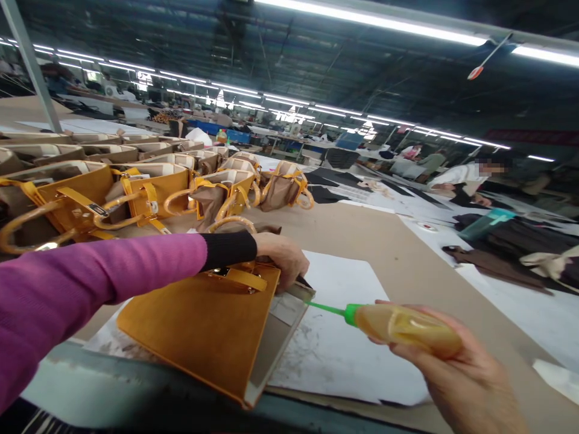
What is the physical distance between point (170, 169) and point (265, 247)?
1.457 feet

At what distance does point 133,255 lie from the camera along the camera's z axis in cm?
13.8

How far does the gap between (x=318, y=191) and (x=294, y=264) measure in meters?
0.873

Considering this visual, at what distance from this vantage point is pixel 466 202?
6.780 feet

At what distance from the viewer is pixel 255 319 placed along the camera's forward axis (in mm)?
224

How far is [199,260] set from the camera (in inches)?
7.18

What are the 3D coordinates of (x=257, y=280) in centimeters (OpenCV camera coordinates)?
(-4.4, 11.4, 25.6)

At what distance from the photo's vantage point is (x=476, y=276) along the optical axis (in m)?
0.757

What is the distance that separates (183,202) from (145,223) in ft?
0.437

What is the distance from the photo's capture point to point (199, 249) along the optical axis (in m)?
0.179

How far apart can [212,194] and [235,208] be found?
0.158 metres

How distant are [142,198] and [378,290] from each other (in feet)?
2.113

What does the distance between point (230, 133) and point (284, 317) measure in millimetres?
4359

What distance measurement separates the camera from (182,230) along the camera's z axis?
48.6cm

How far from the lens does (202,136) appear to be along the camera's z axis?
1.289 m

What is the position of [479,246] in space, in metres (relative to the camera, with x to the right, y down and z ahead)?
(0.953, 0.195, 1.176)

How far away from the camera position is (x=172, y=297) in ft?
0.778

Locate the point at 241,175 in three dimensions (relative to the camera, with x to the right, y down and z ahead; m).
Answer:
(-0.159, -0.183, 0.593)

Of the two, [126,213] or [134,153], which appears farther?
[134,153]
